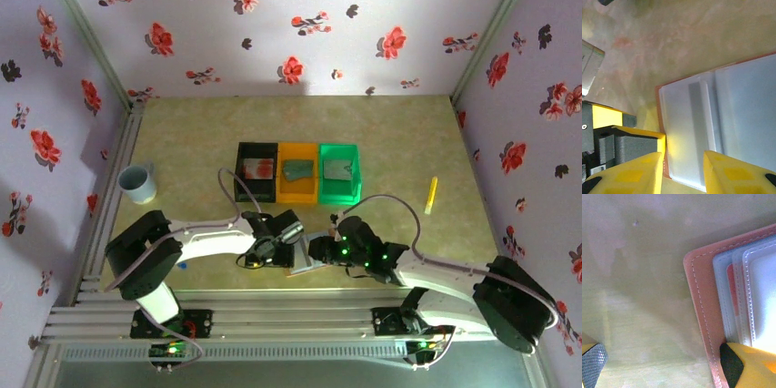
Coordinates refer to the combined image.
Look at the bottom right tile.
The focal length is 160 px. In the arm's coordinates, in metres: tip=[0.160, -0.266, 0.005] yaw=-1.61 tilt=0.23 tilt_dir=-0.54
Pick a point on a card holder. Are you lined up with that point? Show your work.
Card holder: pixel (702, 299)
Where the gripper would land: (661, 340)
Error right in the image ≈ 0.020 m
Error up in the image ≈ 0.029 m
Image right, in the arm's axes = (cos(yaw), sin(yaw)) = (cos(-1.61), sin(-1.61)) = (-0.039, -0.999)
Image up, in the arm's axes = (-sin(yaw), cos(yaw)) = (0.999, -0.039)
Move = error right * image right + error up * image up = 0.020 * (-0.039, -0.999) + 0.029 * (0.999, -0.039) = (0.028, -0.021) m
New position = tip + move = (0.160, -0.266) + (0.028, -0.021) = (0.188, -0.287) m
Length of the move = sqrt(0.028^2 + (-0.021)^2) = 0.035 m
Lined up (within 0.02 m)? 0.035 >= 0.02, so no
